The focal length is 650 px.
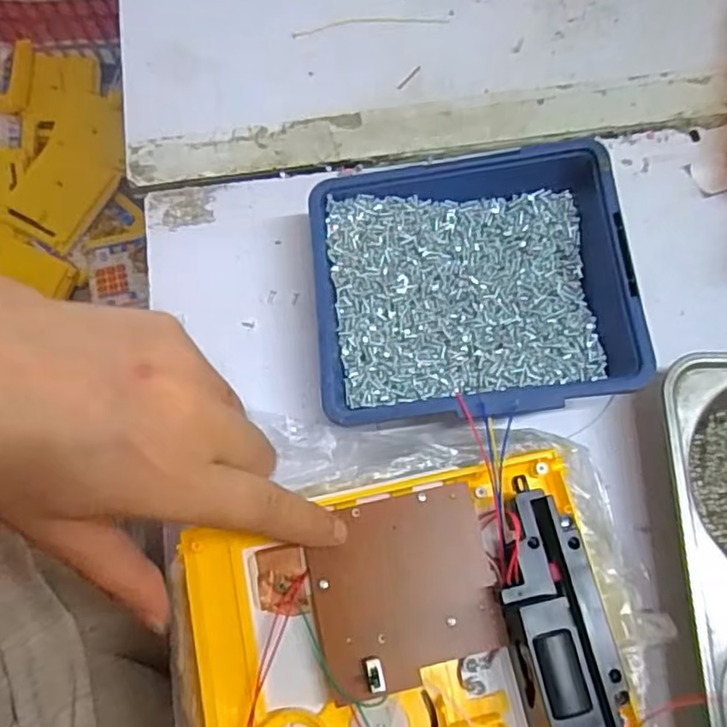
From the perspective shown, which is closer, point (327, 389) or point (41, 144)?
point (327, 389)

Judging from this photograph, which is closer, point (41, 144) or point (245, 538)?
point (245, 538)

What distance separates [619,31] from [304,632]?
38.2 centimetres

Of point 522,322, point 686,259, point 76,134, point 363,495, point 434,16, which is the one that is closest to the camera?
point 363,495

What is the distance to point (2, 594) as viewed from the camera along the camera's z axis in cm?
34.7

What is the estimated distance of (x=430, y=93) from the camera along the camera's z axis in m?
0.38

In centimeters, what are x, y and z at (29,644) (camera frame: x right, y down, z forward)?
(-17.3, 14.6, 34.1)

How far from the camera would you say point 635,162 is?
1.202ft

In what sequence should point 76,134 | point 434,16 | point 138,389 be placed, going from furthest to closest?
1. point 76,134
2. point 434,16
3. point 138,389

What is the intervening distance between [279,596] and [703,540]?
188mm

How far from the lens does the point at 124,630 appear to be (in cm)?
37.5

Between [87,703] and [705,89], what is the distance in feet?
1.61

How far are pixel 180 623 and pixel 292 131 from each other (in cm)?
26.3

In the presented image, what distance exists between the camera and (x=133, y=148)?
369 mm

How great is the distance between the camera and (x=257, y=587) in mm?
275

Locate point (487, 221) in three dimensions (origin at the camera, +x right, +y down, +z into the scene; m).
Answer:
(0.061, -0.069, 0.317)

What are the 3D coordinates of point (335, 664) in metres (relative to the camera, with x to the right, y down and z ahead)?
(-0.011, 0.119, 0.254)

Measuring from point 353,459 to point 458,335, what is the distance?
0.08 meters

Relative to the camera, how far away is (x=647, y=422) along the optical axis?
31.7cm

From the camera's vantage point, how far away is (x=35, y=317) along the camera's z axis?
224mm

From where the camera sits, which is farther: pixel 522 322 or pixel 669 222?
pixel 669 222

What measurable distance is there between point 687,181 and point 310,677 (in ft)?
1.07

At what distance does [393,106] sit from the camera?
1.232 feet
